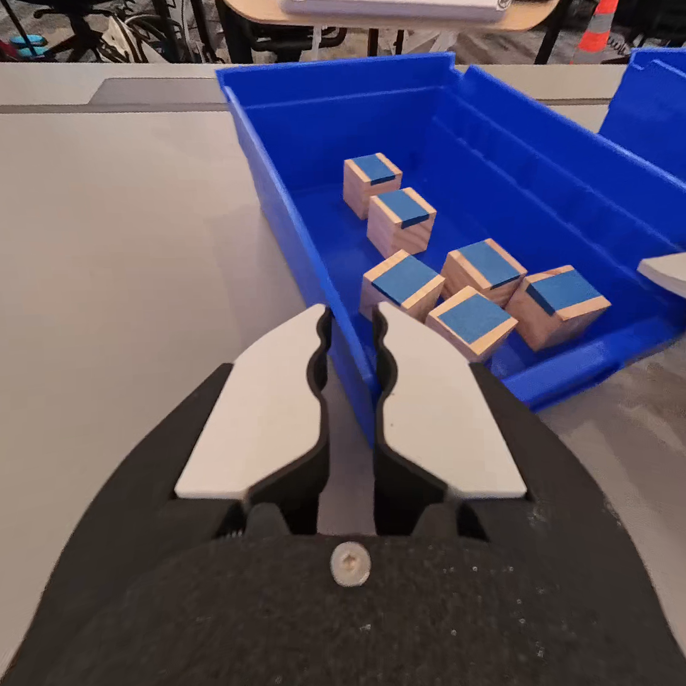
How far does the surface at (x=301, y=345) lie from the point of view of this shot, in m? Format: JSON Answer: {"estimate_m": 0.102}
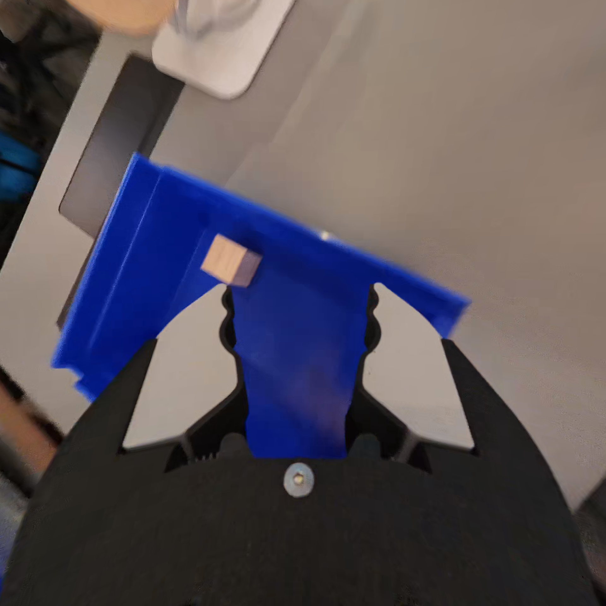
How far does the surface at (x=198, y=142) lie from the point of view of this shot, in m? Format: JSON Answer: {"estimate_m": 0.322}
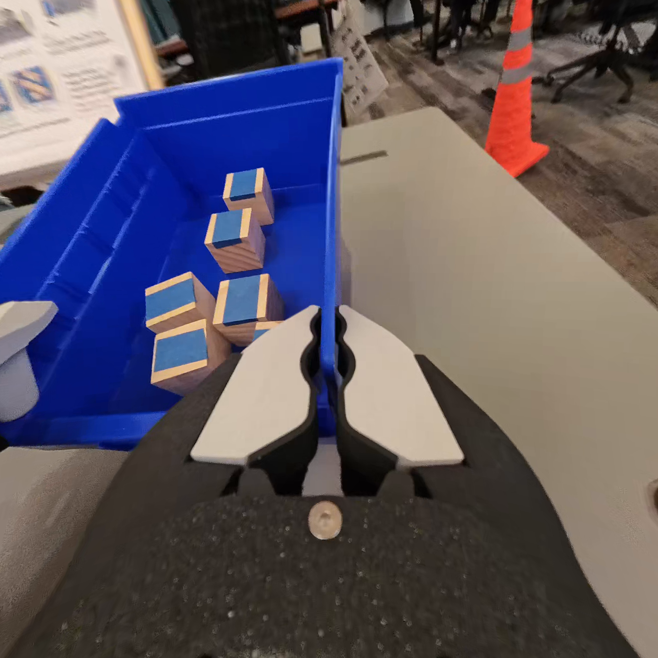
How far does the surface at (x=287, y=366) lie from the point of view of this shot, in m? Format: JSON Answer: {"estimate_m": 0.090}
